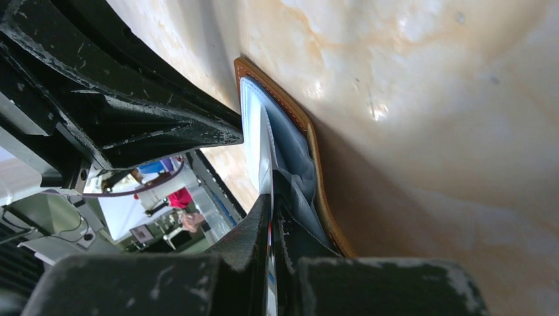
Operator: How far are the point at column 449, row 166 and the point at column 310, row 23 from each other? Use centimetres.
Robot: 5.8 centimetres
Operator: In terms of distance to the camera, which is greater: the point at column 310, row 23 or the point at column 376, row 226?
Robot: the point at column 376, row 226
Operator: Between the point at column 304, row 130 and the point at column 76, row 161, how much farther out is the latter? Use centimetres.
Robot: 3.0 centimetres
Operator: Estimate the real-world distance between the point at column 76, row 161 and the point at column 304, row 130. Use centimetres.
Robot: 12.1 centimetres
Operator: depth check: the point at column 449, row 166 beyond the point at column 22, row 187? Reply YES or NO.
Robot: NO
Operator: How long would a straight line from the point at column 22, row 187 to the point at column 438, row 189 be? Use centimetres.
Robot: 49.4 centimetres
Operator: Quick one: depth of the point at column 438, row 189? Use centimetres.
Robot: 7.8 centimetres
